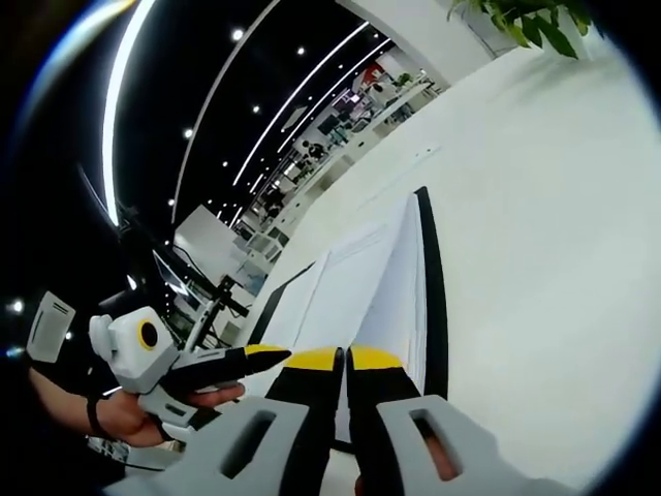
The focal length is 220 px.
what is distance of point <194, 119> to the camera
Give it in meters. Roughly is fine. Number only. 2.3
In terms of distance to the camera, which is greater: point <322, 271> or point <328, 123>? point <328, 123>
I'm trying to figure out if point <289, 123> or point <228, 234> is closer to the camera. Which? point <228, 234>
